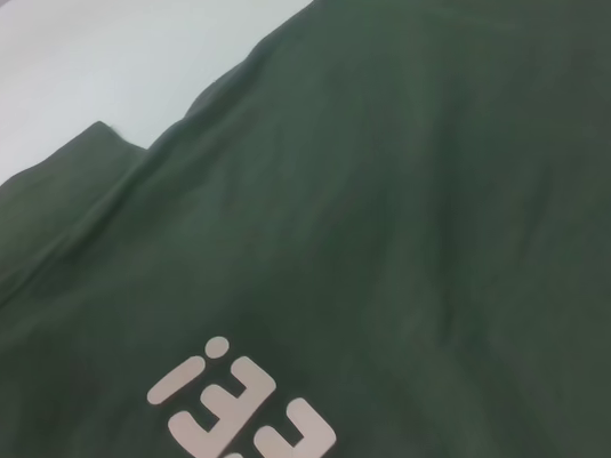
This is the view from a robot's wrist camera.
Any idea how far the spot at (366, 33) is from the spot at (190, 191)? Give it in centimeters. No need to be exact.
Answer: 18
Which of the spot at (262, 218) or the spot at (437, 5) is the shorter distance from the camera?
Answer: spot at (262, 218)
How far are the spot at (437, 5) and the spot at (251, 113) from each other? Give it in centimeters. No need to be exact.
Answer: 16
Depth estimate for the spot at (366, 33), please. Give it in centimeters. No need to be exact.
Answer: 53
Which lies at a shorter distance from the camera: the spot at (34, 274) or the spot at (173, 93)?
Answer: spot at (34, 274)
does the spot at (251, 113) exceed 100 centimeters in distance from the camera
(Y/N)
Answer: N.
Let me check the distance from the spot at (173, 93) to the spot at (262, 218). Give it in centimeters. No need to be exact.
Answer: 17
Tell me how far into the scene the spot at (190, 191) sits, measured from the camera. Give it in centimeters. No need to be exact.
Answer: 46
